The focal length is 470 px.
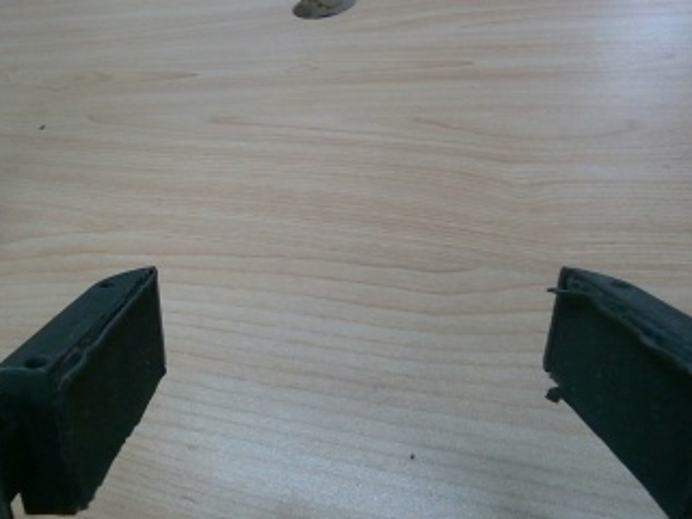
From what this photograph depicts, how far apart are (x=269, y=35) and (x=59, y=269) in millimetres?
225

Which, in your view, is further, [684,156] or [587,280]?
[684,156]

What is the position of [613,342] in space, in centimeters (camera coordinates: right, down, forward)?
(4.3, 1.3, 7.8)

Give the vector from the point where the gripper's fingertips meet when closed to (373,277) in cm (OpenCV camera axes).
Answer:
(0.9, 0.0, 6.4)

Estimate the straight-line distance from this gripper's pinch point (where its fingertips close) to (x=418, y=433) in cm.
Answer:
5.4

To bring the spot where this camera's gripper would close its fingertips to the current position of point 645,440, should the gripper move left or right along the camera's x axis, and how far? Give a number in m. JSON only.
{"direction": "right", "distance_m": 0.044}

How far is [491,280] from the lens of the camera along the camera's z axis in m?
0.170

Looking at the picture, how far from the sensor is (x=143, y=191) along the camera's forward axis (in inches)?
9.05

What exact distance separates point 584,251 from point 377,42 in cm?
20.0

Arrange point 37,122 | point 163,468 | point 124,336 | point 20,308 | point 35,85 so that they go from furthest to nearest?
point 35,85
point 37,122
point 20,308
point 163,468
point 124,336

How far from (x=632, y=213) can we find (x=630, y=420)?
130 mm

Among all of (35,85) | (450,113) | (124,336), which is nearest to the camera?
(124,336)

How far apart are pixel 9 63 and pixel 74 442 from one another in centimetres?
43.8

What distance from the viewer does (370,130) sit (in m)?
0.238

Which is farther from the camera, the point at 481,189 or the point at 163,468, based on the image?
the point at 481,189

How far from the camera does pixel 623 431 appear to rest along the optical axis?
78 mm

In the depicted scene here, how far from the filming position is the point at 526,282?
16.7 cm

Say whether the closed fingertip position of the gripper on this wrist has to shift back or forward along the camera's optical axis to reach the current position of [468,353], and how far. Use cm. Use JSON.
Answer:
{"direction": "forward", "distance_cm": 3.9}

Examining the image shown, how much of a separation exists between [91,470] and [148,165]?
0.209 meters

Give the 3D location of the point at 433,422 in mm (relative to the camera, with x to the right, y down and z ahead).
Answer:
(25, 47, 139)

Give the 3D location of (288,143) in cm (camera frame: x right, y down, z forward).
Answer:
(-3.0, -5.9, 24.0)

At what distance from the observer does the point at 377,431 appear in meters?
0.138

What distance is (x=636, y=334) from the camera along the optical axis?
0.073 meters

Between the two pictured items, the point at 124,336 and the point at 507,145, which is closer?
the point at 124,336

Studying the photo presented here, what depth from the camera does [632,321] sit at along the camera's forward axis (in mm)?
75

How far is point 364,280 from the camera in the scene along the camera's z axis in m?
0.176

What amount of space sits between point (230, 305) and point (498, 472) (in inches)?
4.11
